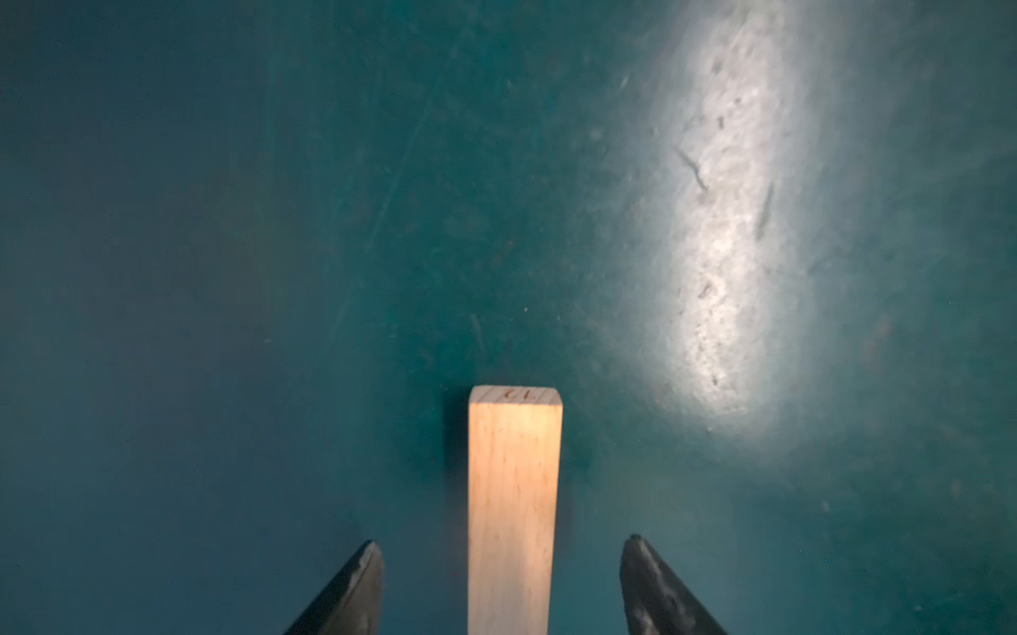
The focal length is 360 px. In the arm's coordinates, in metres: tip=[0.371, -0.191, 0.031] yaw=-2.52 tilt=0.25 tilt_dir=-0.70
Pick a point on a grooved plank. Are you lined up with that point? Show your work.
Grooved plank: pixel (514, 415)
Where the gripper would land: (498, 542)
Gap right in the picture ≈ 0.004 m
Gap up in the picture ≈ 0.034 m
Picture right, in the arm's axes = (cos(yaw), sin(yaw)) = (cos(-2.52), sin(-2.52)) = (-0.813, -0.582)
Picture up, in the arm's axes = (-sin(yaw), cos(yaw)) = (0.582, -0.813)
Move = gap right · picture right + gap up · picture up = 0.004 · (-0.813, -0.582) + 0.034 · (0.582, -0.813) = (0.017, -0.030) m
Goal = tip + move = (0.371, -0.191) + (0.017, -0.030) = (0.388, -0.221) m
Length of the move = √(0.017² + (-0.030)²) = 0.034 m
Lined up (within 0.02 m)? 0.034 ≥ 0.02, so no
